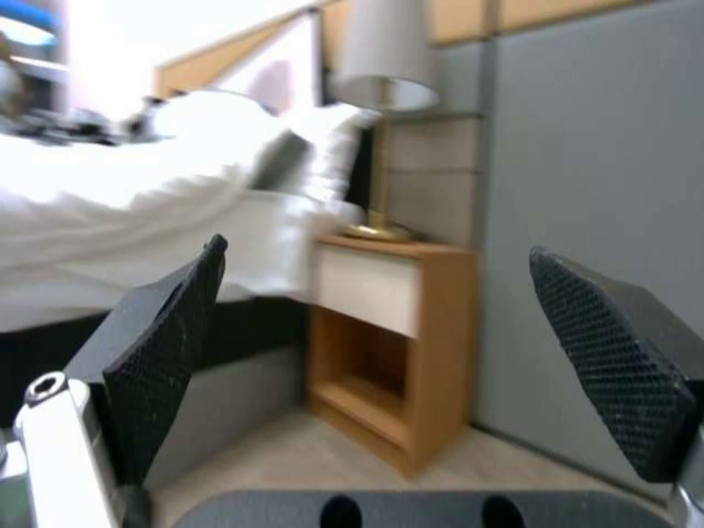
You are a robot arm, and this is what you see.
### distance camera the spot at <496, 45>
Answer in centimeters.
106.8

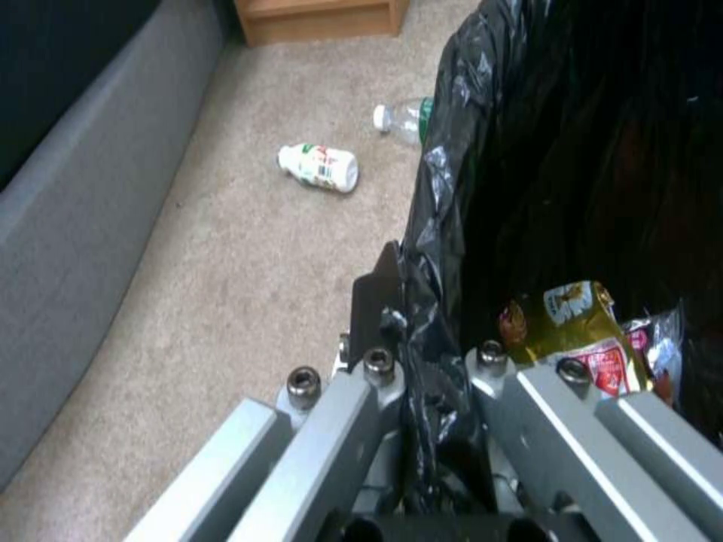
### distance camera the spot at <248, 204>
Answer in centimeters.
65.4

